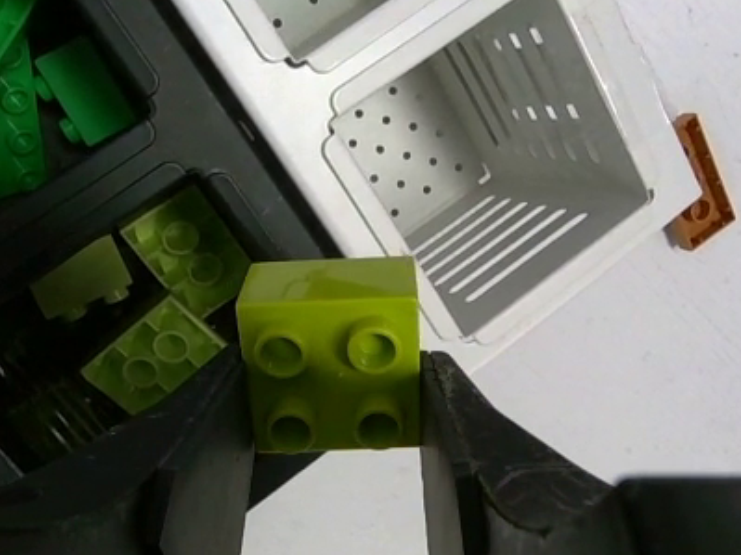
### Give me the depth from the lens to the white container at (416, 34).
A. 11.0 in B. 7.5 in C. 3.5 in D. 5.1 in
B

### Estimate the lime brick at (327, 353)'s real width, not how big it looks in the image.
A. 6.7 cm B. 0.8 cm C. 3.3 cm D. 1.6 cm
C

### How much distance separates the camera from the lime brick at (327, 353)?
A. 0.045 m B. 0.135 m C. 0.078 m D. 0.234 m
B

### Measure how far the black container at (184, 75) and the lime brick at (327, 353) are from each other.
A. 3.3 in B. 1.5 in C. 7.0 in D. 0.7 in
A

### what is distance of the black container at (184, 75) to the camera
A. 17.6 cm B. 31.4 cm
A

